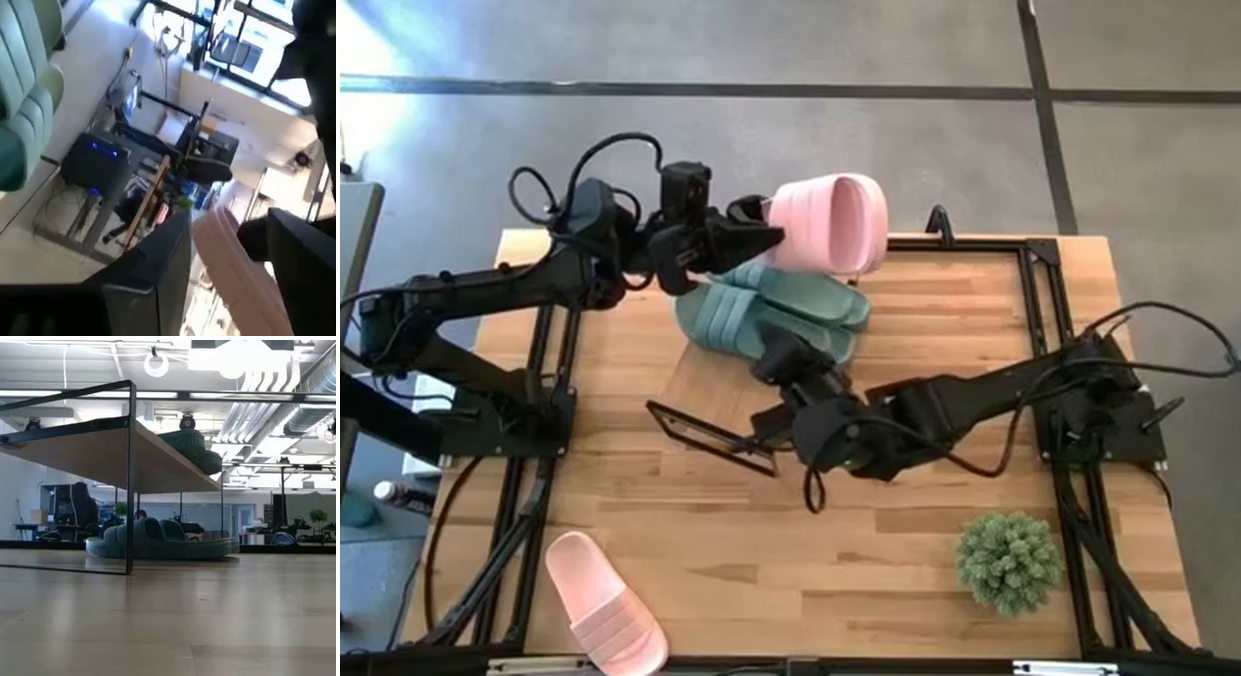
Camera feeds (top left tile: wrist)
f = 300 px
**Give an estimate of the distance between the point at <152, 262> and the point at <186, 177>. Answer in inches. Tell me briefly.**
The real-world distance between the point at <152, 262> and the point at <186, 177> is approximately 133.2 in.

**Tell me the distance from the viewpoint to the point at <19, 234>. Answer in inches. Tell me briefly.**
Seen from the camera, the point at <19, 234> lies at a depth of 113.6 in.

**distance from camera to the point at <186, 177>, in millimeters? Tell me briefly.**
The point at <186, 177> sits 3441 mm from the camera.

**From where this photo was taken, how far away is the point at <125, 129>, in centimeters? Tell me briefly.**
Relative to the camera, the point at <125, 129> sits at a depth of 349.9 cm.

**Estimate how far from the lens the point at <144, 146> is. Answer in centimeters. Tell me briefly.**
Measured from the camera, the point at <144, 146> is 336.5 cm away.

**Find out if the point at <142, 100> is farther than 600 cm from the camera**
No.

